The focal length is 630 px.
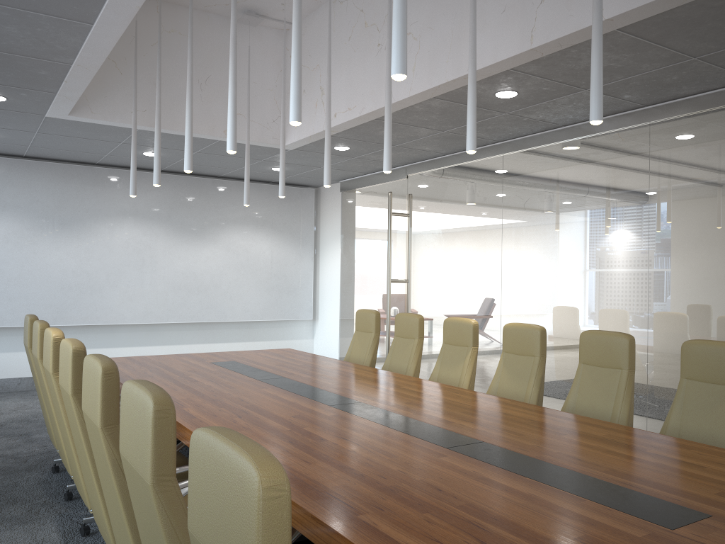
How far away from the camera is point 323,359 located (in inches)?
263

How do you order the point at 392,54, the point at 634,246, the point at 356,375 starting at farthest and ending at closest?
the point at 634,246, the point at 356,375, the point at 392,54

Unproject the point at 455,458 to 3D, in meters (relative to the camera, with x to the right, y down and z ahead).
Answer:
(0.45, 0.90, 3.04)

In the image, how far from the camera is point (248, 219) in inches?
440

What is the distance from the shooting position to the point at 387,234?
31.7ft

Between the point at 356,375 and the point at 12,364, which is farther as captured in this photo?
the point at 12,364

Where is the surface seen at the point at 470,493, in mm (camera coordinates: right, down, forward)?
(438, 898, 2547)

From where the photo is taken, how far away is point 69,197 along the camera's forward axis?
9598 mm

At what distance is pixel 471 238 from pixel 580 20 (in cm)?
424

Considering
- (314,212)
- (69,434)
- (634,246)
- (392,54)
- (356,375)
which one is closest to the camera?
(392,54)

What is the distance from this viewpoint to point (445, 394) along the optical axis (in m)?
4.72

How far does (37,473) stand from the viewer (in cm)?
553

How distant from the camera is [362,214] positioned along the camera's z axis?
10.6 m

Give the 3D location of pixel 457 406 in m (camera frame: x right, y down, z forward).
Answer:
(0.65, 0.92, 4.28)

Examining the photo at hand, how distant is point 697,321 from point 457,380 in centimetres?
228

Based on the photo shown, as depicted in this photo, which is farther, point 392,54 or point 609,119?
point 609,119

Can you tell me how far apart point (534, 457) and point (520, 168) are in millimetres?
5178

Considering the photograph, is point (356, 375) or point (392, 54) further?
point (356, 375)

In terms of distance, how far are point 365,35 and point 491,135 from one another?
198cm

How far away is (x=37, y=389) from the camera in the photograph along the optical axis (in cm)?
549

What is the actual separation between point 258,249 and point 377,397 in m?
7.08

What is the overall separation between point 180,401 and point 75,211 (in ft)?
21.1

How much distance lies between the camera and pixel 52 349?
12.8ft
